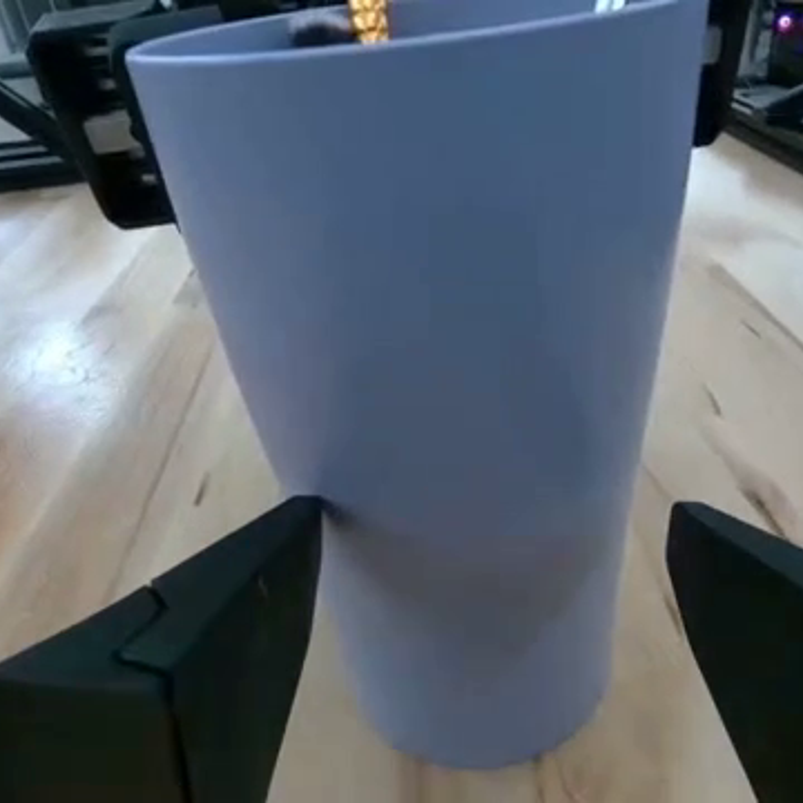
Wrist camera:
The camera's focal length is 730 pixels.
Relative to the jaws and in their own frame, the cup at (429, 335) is 10 mm to the left, 34 mm up and 15 mm back.
